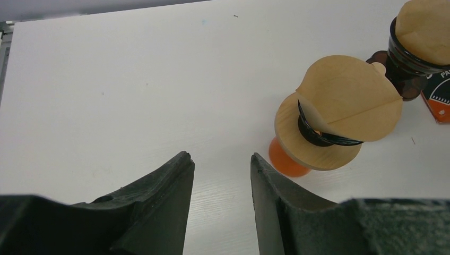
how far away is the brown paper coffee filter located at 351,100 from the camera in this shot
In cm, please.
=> 24.3
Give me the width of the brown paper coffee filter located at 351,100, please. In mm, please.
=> 108
